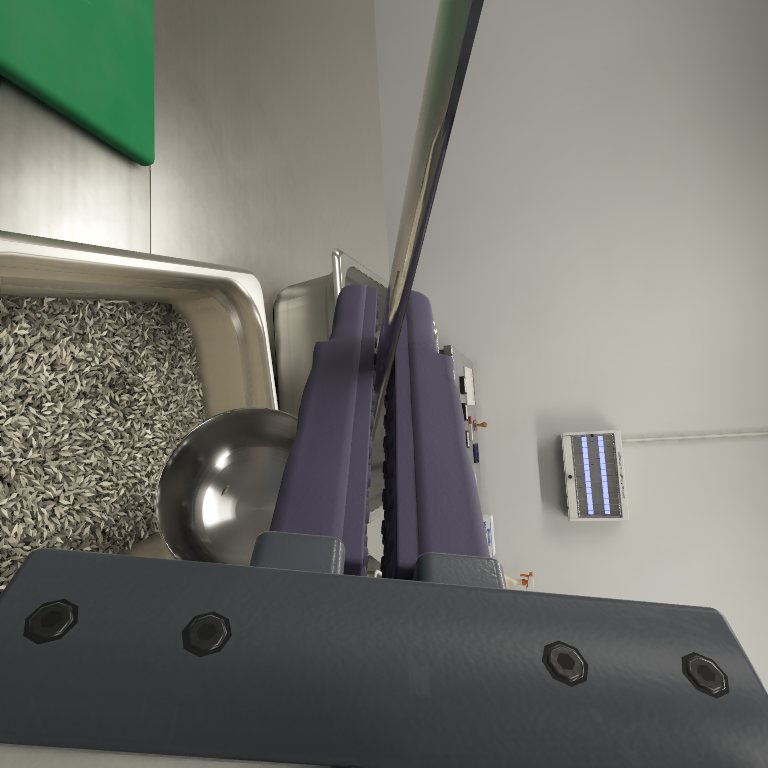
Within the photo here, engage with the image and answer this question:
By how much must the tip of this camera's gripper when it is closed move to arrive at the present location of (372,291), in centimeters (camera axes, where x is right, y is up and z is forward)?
(-0.3, 0.5, -0.9)

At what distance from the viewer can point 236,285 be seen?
378 mm

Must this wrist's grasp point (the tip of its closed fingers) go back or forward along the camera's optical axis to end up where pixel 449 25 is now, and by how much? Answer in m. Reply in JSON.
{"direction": "back", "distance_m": 0.111}

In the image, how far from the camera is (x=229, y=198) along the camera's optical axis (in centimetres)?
61.1

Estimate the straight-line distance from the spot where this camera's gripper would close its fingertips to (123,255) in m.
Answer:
0.177

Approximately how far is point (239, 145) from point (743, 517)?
314.0 cm

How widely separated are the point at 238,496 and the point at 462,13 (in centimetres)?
27.2

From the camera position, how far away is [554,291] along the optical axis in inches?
127.22

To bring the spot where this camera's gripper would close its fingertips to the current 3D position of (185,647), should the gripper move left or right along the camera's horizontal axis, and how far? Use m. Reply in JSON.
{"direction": "left", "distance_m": 0.019}

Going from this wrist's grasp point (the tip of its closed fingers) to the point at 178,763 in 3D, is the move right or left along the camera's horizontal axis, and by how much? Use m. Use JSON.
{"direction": "left", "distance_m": 0.017}

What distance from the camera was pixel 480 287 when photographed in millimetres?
3370

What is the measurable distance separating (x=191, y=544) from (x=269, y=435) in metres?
0.066

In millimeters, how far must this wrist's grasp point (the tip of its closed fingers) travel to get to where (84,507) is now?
241

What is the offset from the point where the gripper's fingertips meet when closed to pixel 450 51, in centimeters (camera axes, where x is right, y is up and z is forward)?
(0.7, 1.3, -11.0)

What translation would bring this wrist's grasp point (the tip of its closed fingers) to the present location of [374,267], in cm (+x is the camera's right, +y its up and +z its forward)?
(-1.9, 21.3, 93.6)

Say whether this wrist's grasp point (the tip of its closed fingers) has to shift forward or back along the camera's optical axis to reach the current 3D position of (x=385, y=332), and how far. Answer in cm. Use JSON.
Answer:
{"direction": "back", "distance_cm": 5.3}

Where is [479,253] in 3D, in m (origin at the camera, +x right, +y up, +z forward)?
(0.591, 0.808, 3.391)

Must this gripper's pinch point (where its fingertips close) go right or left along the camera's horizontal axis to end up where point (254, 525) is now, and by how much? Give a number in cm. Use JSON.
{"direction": "left", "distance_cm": 6.7}

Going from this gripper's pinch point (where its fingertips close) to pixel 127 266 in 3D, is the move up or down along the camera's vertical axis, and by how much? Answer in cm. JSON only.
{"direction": "up", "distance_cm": 3.8}

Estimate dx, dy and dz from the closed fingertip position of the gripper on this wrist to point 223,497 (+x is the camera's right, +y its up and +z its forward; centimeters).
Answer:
(-8.5, -8.2, 12.3)
